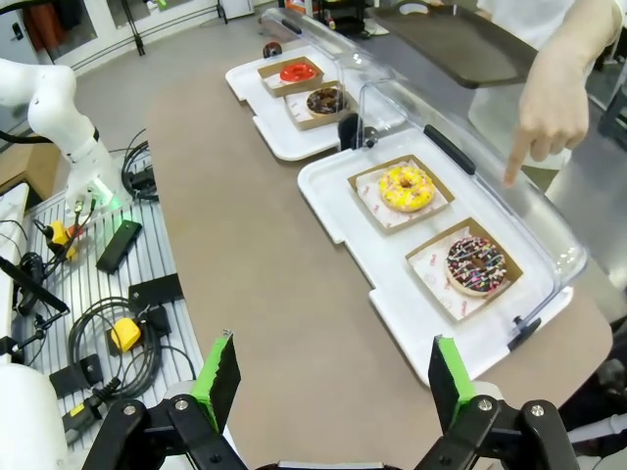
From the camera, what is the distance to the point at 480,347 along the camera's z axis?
446mm

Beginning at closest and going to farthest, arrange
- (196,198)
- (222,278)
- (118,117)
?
(222,278), (196,198), (118,117)

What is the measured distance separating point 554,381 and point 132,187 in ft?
3.422

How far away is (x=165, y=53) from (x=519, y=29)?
3.553 m

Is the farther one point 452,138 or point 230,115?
point 230,115

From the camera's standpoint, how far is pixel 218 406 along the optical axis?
11.0cm

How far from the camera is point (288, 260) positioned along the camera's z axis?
1.853 ft

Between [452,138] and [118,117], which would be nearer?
[452,138]

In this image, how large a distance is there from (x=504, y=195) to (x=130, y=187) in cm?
89.6

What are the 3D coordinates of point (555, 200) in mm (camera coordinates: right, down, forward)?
(1370, -247, 1683)

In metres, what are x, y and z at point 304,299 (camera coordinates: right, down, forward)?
(-0.016, 0.083, 0.526)

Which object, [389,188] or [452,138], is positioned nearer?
[452,138]

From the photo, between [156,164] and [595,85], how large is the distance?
11.303ft

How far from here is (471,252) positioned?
19.62 inches

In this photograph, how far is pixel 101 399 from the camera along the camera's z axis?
1.806 feet

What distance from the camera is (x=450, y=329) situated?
1.543 feet

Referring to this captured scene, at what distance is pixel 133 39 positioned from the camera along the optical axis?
3.214 m

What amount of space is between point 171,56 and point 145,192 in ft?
9.541

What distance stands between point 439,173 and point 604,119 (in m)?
2.547

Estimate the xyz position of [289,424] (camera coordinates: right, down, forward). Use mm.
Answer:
(-33, 236, 422)

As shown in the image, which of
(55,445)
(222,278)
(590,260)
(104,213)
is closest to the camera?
(55,445)

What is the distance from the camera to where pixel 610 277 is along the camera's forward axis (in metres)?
1.401

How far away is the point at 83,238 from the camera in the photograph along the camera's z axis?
820mm
